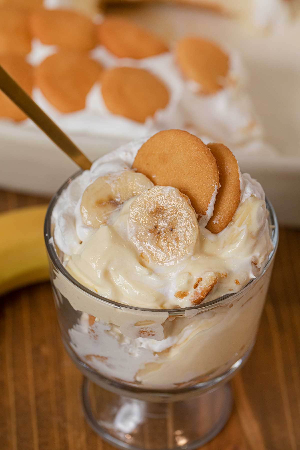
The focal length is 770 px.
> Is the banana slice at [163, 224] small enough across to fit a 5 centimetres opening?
yes
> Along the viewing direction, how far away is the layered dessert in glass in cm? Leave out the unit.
29.3
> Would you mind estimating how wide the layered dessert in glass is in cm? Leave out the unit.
8.6
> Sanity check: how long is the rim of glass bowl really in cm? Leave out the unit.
8.6
